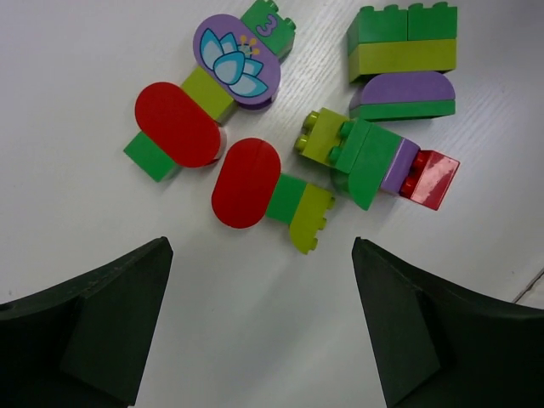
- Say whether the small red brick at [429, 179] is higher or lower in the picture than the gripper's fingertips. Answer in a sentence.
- The small red brick at [429, 179] is higher in the picture.
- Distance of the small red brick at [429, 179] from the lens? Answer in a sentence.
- The camera sees the small red brick at [429, 179] at a depth of 195 mm.
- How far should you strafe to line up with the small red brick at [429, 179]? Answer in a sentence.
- The lateral shift required before the jaws line up with the small red brick at [429, 179] is 98 mm to the right.
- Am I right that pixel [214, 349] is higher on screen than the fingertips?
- No.
